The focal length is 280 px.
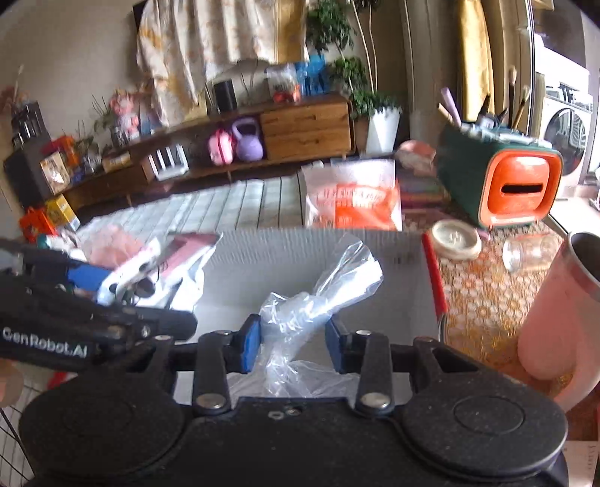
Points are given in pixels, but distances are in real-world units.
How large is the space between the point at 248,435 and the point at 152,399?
0.079 ft

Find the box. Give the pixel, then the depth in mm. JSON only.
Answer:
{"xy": [300, 244], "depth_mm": 250}

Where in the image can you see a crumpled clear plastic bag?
(319, 295)

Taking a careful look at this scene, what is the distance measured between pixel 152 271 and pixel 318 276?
15.4 cm

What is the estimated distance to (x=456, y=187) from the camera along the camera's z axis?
1.213 feet

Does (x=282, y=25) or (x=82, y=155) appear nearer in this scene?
(x=282, y=25)

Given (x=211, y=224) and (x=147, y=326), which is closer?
(x=147, y=326)

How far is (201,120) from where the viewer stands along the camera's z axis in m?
1.553

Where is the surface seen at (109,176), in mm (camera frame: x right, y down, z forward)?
(-1312, -561, 1607)

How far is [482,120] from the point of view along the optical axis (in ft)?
1.061

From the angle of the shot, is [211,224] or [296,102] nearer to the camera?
[211,224]

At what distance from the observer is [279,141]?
4.967ft

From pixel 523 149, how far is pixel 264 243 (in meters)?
0.365

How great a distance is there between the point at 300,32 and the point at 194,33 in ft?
2.167

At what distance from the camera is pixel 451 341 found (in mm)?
242

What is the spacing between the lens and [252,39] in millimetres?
1258

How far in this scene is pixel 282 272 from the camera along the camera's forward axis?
0.274 metres

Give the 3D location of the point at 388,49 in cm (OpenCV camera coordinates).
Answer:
(56.1, -123.2, 126.7)

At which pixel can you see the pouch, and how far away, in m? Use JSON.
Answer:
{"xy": [161, 266], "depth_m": 0.166}

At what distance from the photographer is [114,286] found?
0.168m
